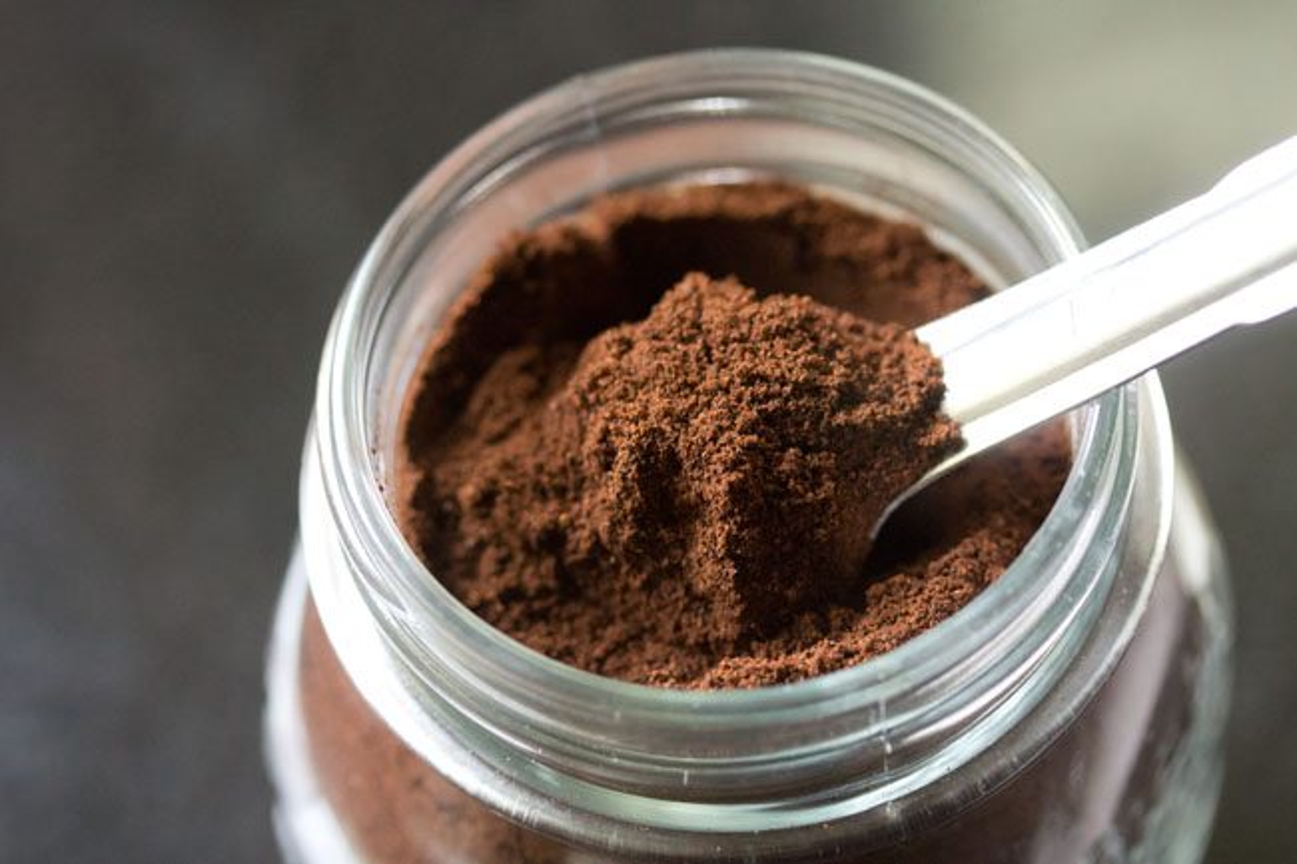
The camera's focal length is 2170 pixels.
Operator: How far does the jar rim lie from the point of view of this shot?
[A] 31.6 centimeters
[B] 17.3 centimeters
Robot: [B]
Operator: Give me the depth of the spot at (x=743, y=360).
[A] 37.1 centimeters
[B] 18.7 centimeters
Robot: [B]
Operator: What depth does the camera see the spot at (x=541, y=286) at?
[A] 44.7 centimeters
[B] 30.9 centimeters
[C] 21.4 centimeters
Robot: [C]
